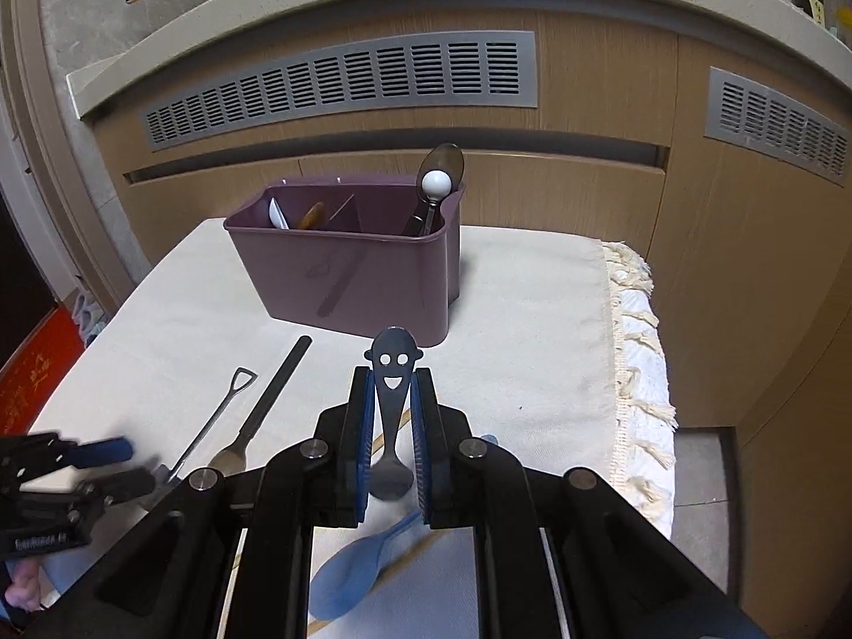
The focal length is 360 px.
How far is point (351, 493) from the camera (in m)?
0.072
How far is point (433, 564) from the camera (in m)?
0.157
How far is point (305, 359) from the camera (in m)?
0.295
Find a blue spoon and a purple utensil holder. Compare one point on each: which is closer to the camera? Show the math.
Blue spoon: at (342, 582), depth ≈ 14.0 cm
Purple utensil holder: at (368, 280), depth ≈ 25.7 cm
Compare the depths: 14.0 < 25.7
Closer: blue spoon
